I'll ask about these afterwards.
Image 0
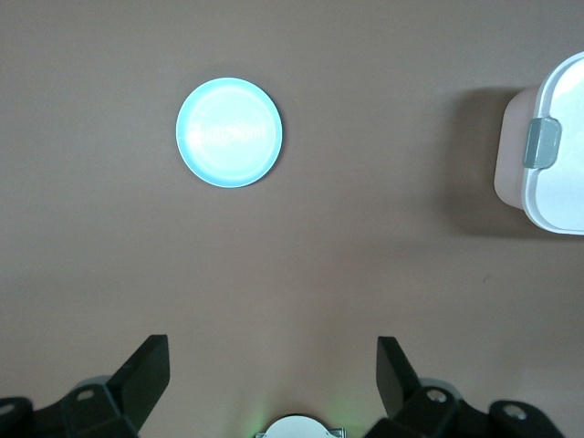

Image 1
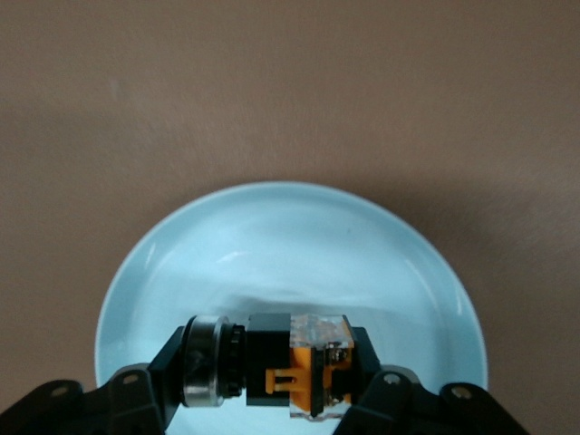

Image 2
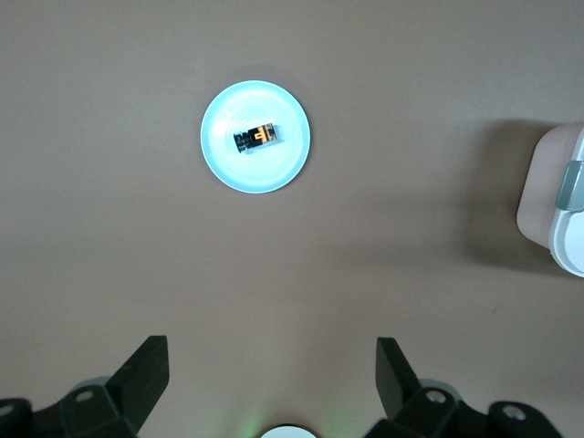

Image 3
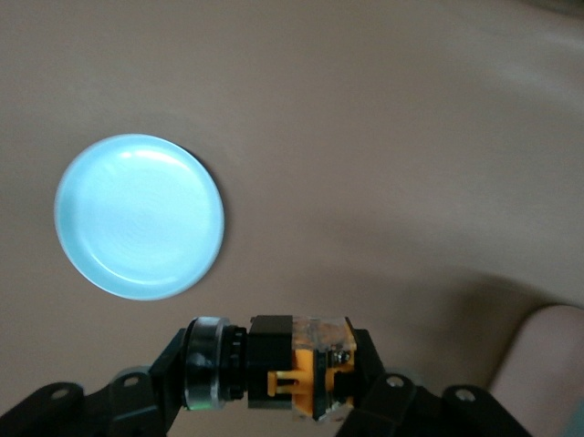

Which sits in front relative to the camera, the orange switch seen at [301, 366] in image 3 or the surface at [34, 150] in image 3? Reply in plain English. Between the orange switch seen at [301, 366] in image 3 and the surface at [34, 150] in image 3, the one closer to the camera is the orange switch seen at [301, 366] in image 3.
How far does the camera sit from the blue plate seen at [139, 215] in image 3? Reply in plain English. The distance between the lens and the blue plate seen at [139, 215] in image 3 is 40.2 cm.
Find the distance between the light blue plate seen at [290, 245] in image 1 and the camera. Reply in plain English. The z-distance from the camera to the light blue plate seen at [290, 245] in image 1 is 16.9 cm.
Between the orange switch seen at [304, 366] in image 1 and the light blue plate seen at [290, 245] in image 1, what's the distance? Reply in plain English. The direct distance between the orange switch seen at [304, 366] in image 1 and the light blue plate seen at [290, 245] in image 1 works out to 5.9 cm.
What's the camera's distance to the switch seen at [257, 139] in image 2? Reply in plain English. From the lens, the switch seen at [257, 139] in image 2 is about 58.5 cm away.
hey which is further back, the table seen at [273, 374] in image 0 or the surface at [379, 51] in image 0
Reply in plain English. Between the table seen at [273, 374] in image 0 and the surface at [379, 51] in image 0, the one lying at greater depth is the table seen at [273, 374] in image 0.
